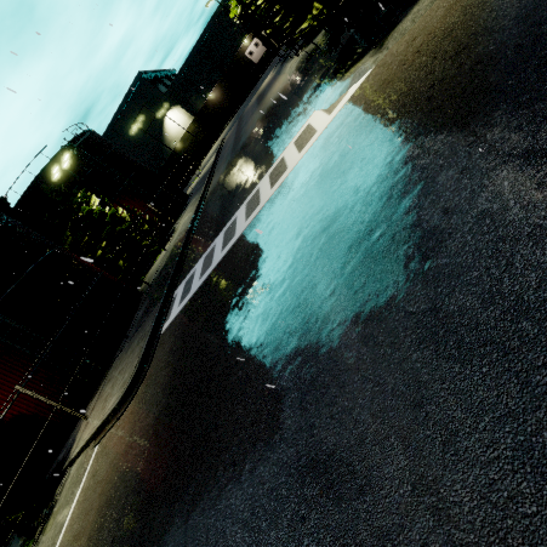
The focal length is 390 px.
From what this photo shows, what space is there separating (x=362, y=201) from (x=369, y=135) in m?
2.18

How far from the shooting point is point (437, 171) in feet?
16.7

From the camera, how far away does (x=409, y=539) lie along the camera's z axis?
2.88 meters

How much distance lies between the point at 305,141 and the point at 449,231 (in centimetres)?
873

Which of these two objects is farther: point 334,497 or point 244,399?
point 244,399

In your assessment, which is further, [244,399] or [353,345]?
[244,399]

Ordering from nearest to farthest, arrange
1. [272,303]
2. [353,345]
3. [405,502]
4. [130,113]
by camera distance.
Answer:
1. [405,502]
2. [353,345]
3. [272,303]
4. [130,113]

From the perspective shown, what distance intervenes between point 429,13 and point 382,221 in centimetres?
653

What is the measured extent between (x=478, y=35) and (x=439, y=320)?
17.3 feet

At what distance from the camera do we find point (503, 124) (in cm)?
449

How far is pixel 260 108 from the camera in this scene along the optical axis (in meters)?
31.9

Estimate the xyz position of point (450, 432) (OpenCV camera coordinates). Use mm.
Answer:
(1331, 1190, 3049)

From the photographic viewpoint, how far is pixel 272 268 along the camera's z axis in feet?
27.0

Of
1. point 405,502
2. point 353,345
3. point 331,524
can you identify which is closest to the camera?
point 405,502

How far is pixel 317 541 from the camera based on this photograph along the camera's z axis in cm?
352

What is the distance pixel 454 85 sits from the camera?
19.6 ft

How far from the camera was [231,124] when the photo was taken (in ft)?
199

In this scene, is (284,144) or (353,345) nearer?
(353,345)

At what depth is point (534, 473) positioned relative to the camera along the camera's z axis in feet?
8.12

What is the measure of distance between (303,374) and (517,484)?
281cm

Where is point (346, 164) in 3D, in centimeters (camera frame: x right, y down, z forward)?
(149, -227, 798)

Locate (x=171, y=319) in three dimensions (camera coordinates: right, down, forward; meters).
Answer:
(-3.71, 1.63, 14.01)

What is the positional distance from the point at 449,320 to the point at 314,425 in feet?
6.07
